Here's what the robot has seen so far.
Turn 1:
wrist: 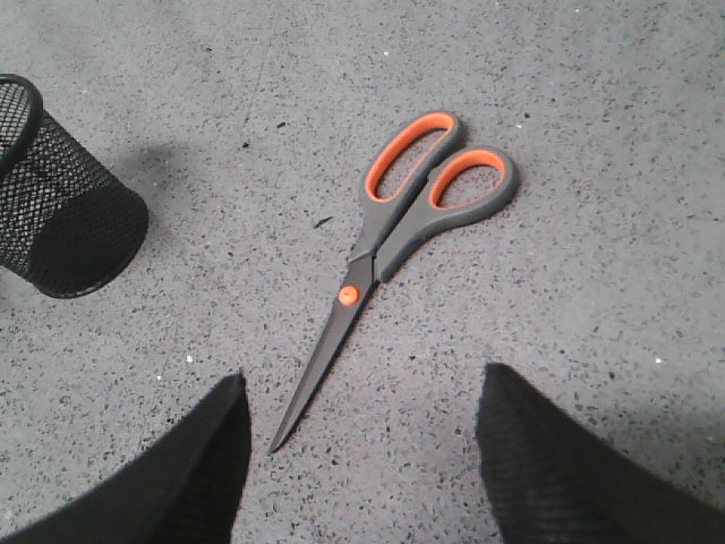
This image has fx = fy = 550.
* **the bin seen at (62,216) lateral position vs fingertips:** Left 0.16 m.
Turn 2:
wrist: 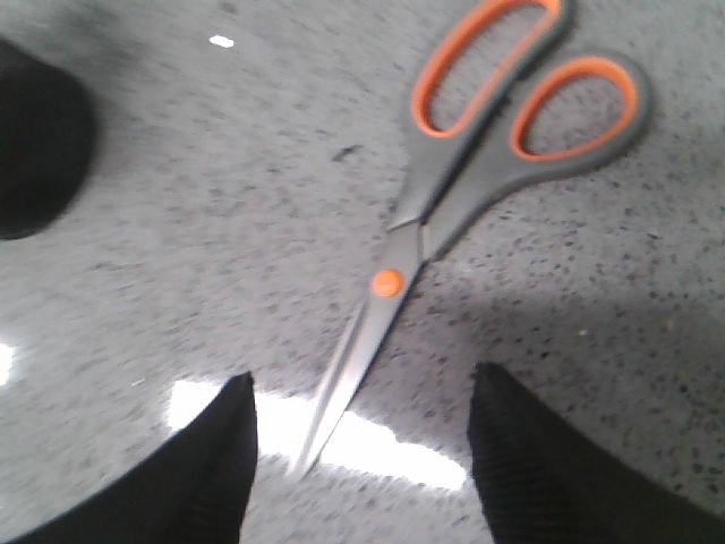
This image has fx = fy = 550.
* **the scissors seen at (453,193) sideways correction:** Right 0.03 m.
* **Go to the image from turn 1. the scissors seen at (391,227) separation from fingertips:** 0.18 m.
